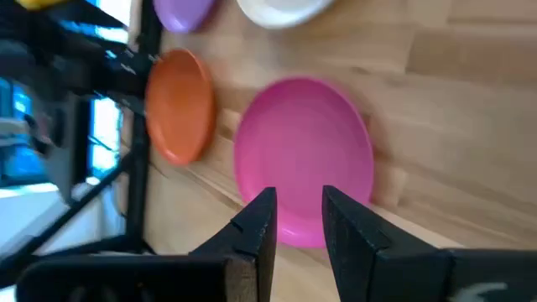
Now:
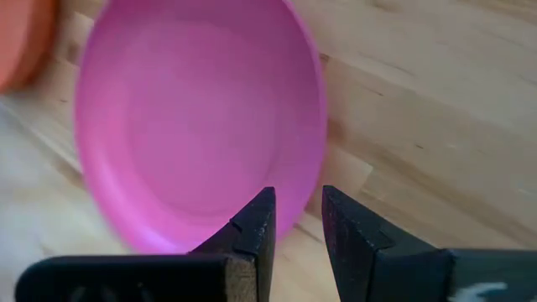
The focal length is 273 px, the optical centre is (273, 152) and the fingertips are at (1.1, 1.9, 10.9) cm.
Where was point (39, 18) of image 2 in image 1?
[210, 116]
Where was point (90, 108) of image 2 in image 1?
[242, 158]
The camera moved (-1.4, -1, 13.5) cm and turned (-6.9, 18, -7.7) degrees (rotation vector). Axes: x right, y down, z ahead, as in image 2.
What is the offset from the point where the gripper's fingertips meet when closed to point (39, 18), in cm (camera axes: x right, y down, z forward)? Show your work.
Match in image 1: (210, 116)
Lens distortion: small
Corrected for the turn = (210, 116) rotated by (6.9, -18, 7.7) degrees = (115, 58)
Parallax in x = 115 - 39 = 76 px
Pixels from centre = 115 - 273 = -158 px
Depth = (focal length × move right - pixels from centre × move ahead) / parallax = (273 × (-1.4) - (-158) × 13.5) / 76 = (-382.2 - (-2133)) / 76 = 1750.8 / 76 = 23.0 cm
Right of the camera ≈ -20.0 cm
Down from the camera ≈ -11.5 cm
Offset = (right, down, depth) - fingertips = (-20.0, -11.5, 23.0) - (1.1, 1.9, 10.9) = (-21.1, -13.4, 12.1) cm
Would the fingertips close on that exact spot? no
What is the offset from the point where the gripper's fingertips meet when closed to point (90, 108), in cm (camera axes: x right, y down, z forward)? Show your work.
Match in image 1: (242, 158)
Lens distortion: small
Corrected for the turn = (242, 158) rotated by (6.9, -18, 7.7) degrees = (150, 113)
Parallax in x = 150 - 90 = 60 px
Pixels from centre = 150 - 273 = -123 px
Depth = (focal length × move right - pixels from centre × move ahead) / parallax = (273 × (-1.4) - (-123) × 13.5) / 60 = (-382.2 - (-1660.5)) / 60 = 1278.3 / 60 = 21.3 cm
Right of the camera ≈ -14.5 cm
Down from the camera ≈ -3.4 cm
Offset = (right, down, depth) - fingertips = (-14.5, -3.4, 21.3) - (1.1, 1.9, 10.9) = (-15.6, -5.3, 10.4) cm
Would the fingertips close on that exact spot? no
